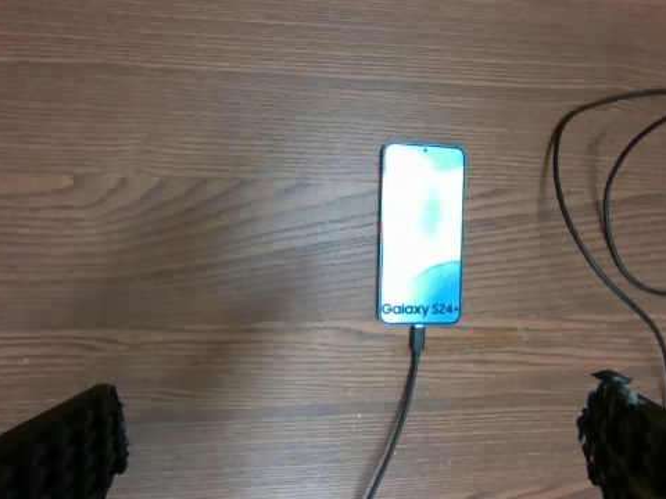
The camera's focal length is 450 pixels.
Depth reading at point (518, 57)?

Looks like 41.5 centimetres.

Is point (497, 193) nearer to the camera than point (68, 118), or the other way round?

Should be point (68, 118).

How much distance separates the camera from point (366, 103)?

Somewhere near 39.3 centimetres.

the depth at point (366, 379)?

Point (366, 379) sits about 39.7 centimetres away.

For this image, determine the depth of point (299, 453).

Approximately 38.9 centimetres.

Can you tell how far point (200, 65) is from the camera?

It's about 37.1 centimetres away.

Give the 3D distance separating point (366, 103) and point (68, 118).

About 24.2 centimetres.

